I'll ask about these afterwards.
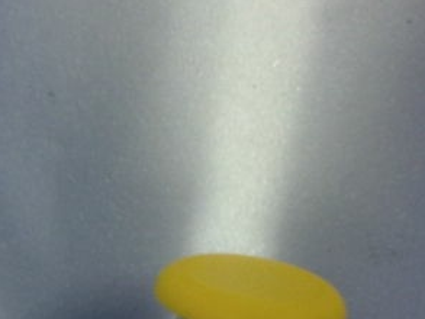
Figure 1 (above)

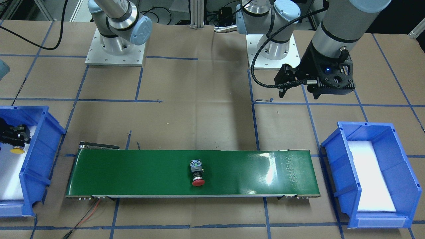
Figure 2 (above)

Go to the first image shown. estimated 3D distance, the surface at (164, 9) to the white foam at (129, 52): 13 millimeters
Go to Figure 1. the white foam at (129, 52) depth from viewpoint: 165 millimeters
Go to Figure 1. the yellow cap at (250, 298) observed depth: 153 millimeters
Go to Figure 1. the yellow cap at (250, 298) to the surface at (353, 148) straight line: 48 millimeters
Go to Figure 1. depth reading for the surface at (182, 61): 167 millimeters
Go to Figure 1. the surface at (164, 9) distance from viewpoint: 164 millimeters
